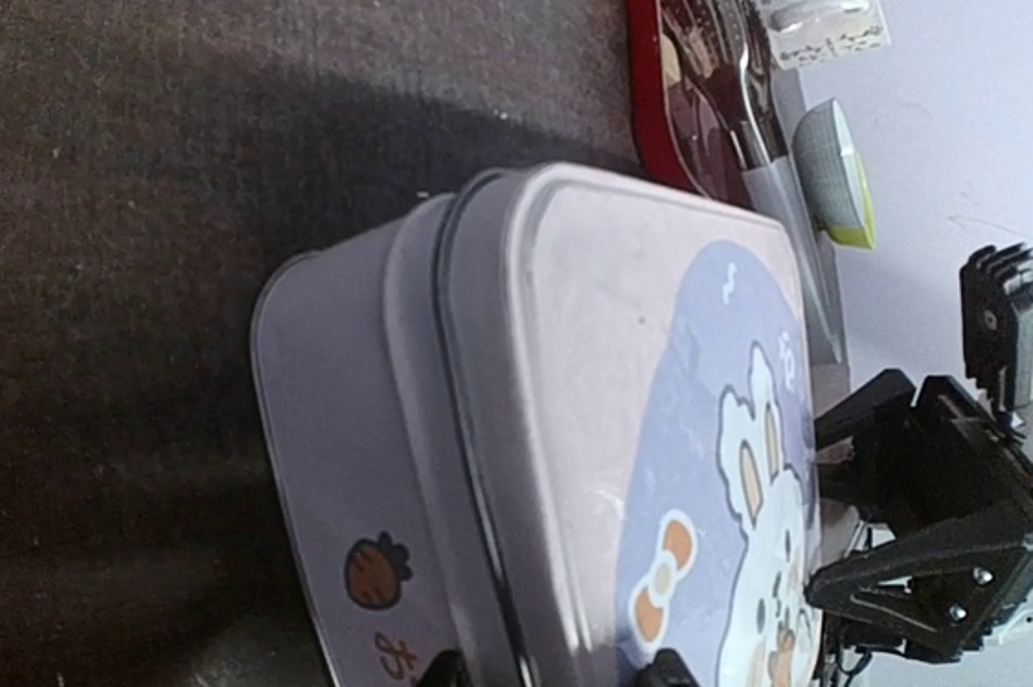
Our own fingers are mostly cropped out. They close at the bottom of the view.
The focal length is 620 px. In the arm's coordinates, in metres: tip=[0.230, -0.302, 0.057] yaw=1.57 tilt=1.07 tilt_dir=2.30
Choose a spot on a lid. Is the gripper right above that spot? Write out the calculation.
Lid: at (631, 373)
Going straight down, the gripper lands at: (553, 680)
Offset right in the image ≈ 0.002 m
Offset up in the image ≈ 0.050 m
Image right, in the arm's axes = (cos(yaw), sin(yaw)) = (cos(1.57), sin(1.57)) = (0.001, 1.000)
Image up, in the arm's axes = (-sin(yaw), cos(yaw)) = (-1.000, 0.001)
Move = offset right * image right + offset up * image up = 0.002 * (0.001, 1.000) + 0.050 * (-1.000, 0.001) = (-0.050, 0.002) m
New position = tip + move = (0.230, -0.302) + (-0.050, 0.002) = (0.180, -0.300) m
Distance to move = sqrt((-0.050)^2 + 0.002^2) = 0.050 m
Lined up (within 0.02 m)? 0.050 >= 0.02, so no
